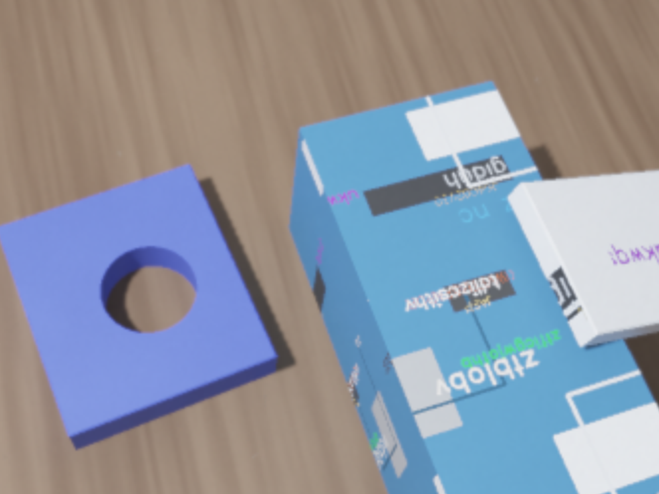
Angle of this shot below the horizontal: 62°
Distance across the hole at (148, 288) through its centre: 1.2 inches
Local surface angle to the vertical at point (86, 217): 90°
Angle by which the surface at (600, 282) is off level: 18°
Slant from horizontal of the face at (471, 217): 0°
